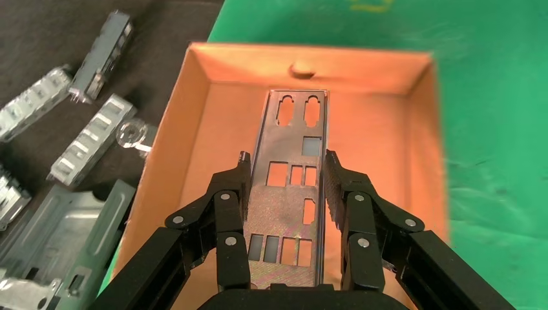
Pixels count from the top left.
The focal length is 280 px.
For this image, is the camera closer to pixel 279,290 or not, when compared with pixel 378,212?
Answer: yes
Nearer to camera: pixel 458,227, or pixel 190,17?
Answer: Pixel 458,227, I think.
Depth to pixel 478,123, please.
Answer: The camera is 22.5 centimeters from pixel 478,123.
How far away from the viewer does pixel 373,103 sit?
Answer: About 24.4 centimeters.
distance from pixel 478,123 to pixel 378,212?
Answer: About 16.8 centimeters, straight-line.
